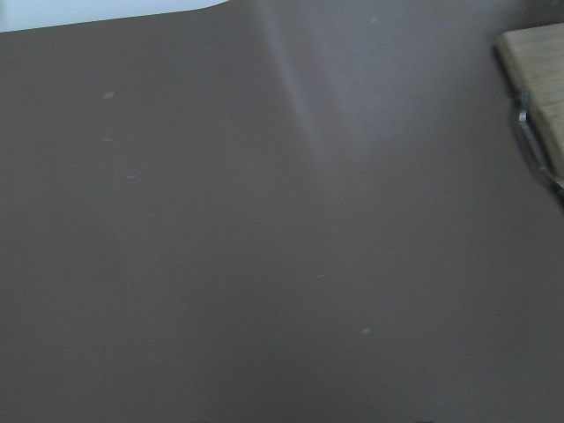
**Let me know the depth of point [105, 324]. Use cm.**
31.7 cm

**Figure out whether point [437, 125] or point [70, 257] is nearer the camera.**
Point [70, 257]

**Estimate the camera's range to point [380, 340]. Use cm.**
34.4 cm

